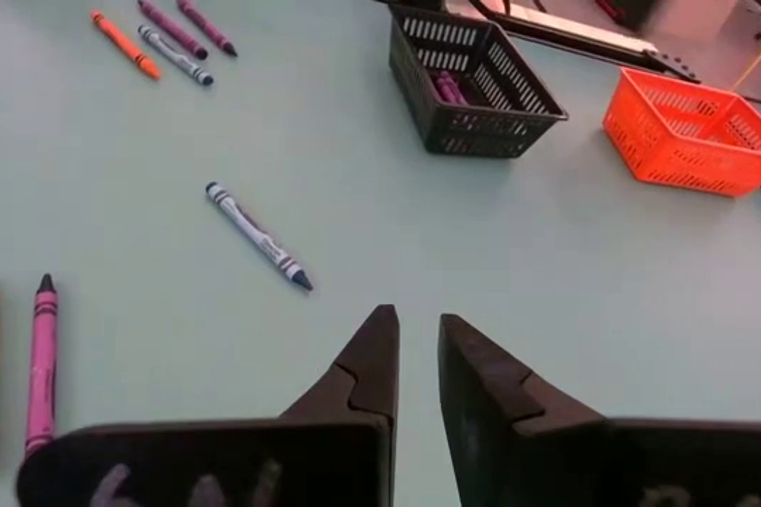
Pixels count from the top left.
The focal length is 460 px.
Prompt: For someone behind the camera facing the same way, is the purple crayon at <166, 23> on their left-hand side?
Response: Yes.

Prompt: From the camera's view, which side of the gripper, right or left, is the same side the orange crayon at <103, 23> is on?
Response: Left.

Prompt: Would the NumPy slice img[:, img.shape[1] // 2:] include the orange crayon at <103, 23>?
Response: No.

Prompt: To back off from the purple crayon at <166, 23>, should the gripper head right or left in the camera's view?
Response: Right.

